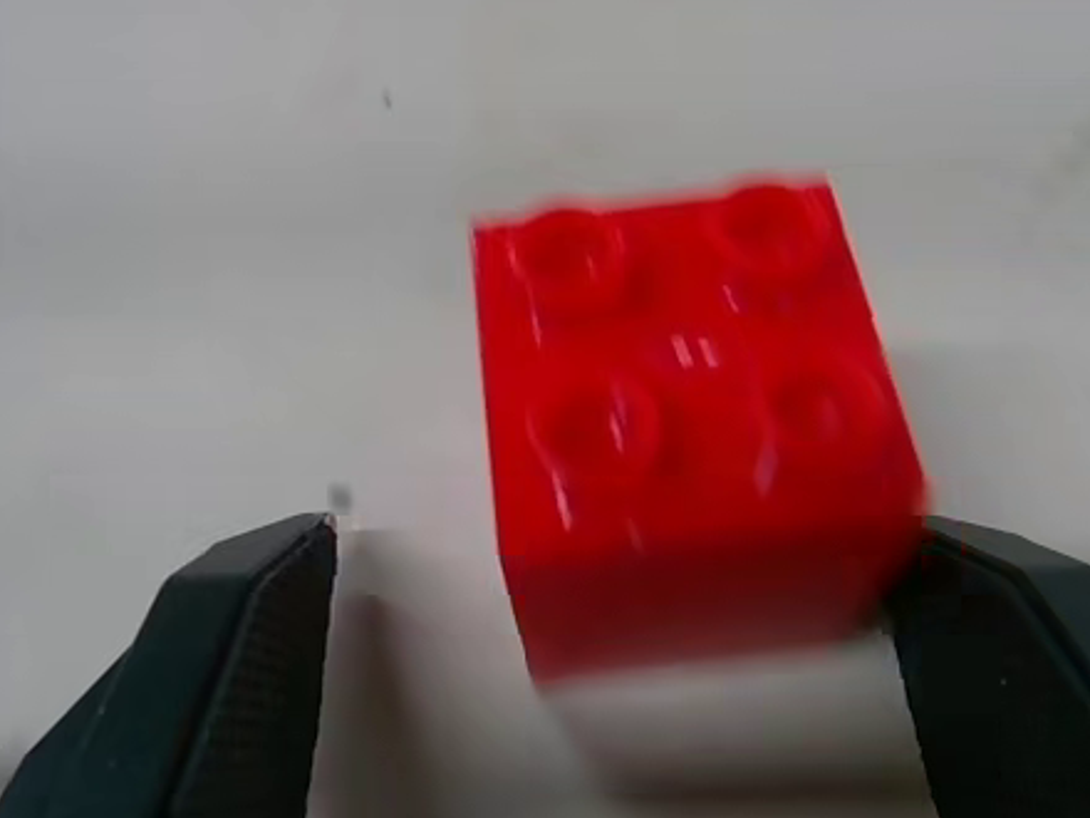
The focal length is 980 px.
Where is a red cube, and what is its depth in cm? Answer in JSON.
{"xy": [709, 492], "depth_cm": 7.8}
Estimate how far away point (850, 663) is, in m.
0.097
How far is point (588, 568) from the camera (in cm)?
7.9
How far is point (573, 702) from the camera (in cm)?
9.9
